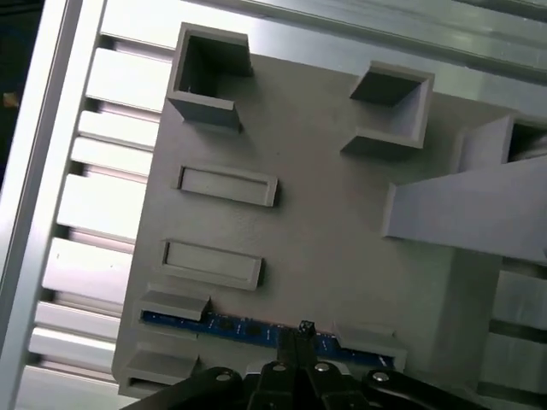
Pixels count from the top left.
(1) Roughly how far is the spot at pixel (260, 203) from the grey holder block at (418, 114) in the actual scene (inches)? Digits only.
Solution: 3.6
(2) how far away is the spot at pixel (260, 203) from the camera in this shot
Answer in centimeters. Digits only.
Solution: 18.9
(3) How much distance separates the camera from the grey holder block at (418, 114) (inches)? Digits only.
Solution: 6.5
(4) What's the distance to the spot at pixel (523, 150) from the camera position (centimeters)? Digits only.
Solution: 18.1
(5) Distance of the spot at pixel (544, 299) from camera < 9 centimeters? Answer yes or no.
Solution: no
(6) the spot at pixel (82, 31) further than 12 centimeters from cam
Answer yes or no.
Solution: yes
